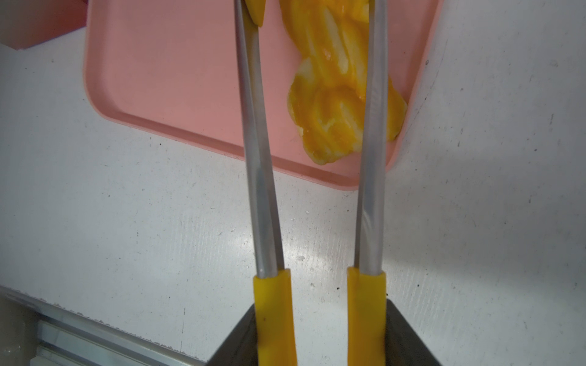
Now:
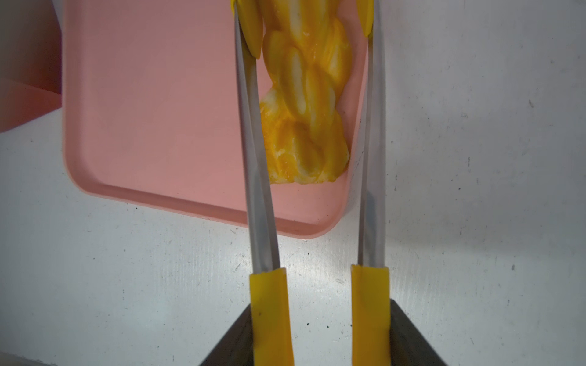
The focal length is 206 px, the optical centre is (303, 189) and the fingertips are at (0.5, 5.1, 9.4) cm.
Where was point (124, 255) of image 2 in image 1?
[142, 195]
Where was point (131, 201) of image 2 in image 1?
[153, 131]
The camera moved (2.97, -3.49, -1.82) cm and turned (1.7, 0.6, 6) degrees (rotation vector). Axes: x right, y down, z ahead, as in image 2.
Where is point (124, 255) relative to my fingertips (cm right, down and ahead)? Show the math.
Same point in image 1: (142, 195)
Lens distortion: small, but non-square pixels can throw off triangulation
Estimated depth ~ 20.1 cm
Right of the camera ~ -17.7 cm
Down from the camera ~ 6.1 cm
Offset = (right, down, depth) - fingertips = (-17.7, 6.1, 20.1) - (0.5, 5.1, 9.4) = (-18.2, 1.0, 10.7) cm
Between the fingers? no
